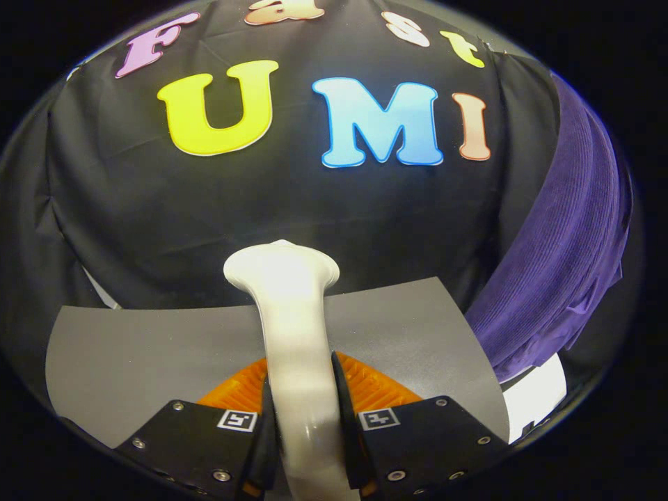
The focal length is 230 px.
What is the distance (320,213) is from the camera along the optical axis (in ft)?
2.043

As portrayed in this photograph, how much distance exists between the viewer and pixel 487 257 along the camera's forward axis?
0.927 m

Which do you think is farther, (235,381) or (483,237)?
(483,237)

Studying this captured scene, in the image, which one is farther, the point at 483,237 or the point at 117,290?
the point at 483,237

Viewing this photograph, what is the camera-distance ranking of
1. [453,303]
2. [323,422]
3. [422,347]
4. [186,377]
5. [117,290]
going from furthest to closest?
[117,290], [453,303], [422,347], [186,377], [323,422]

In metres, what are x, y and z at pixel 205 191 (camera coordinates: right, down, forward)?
(-0.323, -0.180, 0.500)

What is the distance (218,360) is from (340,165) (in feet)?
1.836

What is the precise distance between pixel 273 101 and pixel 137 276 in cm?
72.0

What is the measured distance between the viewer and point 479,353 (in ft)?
0.523

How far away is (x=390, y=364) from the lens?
0.524ft

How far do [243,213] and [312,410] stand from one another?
571mm

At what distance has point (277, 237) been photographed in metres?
0.626

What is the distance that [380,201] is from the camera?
0.641 m

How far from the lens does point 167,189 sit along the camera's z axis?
45.7 centimetres

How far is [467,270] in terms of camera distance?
0.940 metres

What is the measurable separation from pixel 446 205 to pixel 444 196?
0.131 ft

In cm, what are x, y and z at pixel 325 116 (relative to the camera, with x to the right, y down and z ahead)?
(-0.9, -38.7, 48.2)

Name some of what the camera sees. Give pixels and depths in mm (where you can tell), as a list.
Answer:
- clothes (559,257)
- garment steamer (294,327)
- mat (148,347): 141 mm
